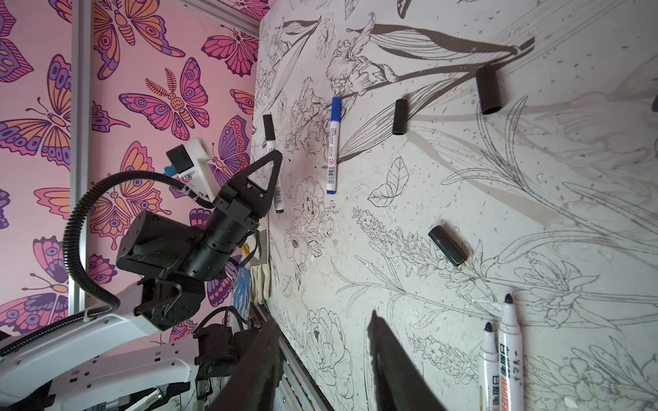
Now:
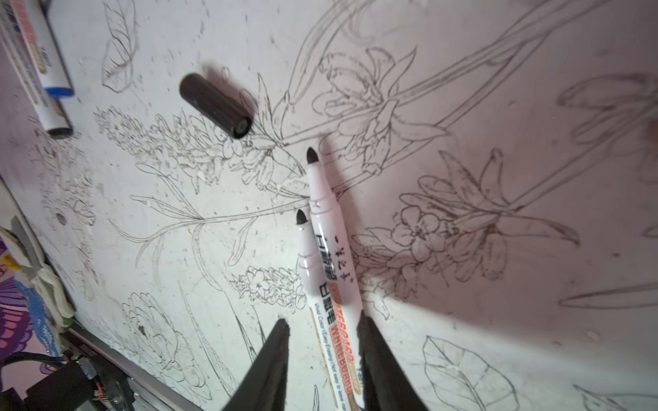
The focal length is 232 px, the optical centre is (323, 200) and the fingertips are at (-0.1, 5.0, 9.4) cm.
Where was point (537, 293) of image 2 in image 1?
out of view
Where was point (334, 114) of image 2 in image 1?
[530, 281]
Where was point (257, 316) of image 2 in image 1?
[423, 371]
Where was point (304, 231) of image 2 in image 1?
[490, 337]
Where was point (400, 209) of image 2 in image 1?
[570, 356]
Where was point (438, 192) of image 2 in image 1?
[605, 360]
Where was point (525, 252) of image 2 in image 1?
out of view
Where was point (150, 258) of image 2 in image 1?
[350, 294]
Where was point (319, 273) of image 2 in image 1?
[495, 367]
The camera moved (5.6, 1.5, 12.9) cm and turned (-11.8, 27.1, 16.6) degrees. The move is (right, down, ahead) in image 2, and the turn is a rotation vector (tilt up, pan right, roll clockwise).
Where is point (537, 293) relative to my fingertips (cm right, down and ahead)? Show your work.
In image 1: out of view, so can't triangulate
Depth by eye ≈ 8.1 cm
Right of the camera ≈ 7.5 cm
Down from the camera ≈ 3.1 cm
Offset = (right, down, depth) - fingertips = (7.5, 3.1, 8.1) - (-0.1, 5.0, 9.4) = (7.6, -1.9, -1.3) cm
If I closed now, would that point be between the fingertips? no
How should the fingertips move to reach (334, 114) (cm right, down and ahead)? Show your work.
In image 1: (530, 281)
Lens distortion: small, but non-square pixels can throw off triangulation
Depth by eye ≈ 9.4 cm
Right of the camera ≈ 0.5 cm
Down from the camera ≈ -3.3 cm
Offset = (right, down, depth) - fingertips = (0.5, -3.3, 9.4) - (-0.1, 5.0, 9.4) = (0.6, -8.3, 0.0) cm
If I closed now, would that point be between the fingertips? no
